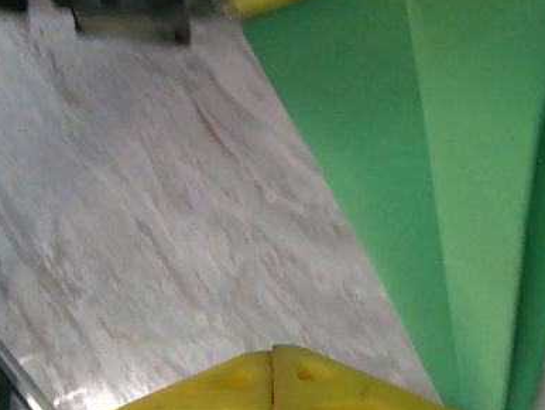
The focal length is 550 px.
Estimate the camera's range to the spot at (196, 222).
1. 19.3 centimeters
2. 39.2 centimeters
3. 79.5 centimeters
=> 1
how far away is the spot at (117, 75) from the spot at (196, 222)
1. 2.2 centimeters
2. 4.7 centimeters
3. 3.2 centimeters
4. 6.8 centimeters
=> 4
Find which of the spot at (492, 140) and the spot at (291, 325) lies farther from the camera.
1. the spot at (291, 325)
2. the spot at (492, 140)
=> 1
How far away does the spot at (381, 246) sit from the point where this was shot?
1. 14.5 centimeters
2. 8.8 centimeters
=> 1
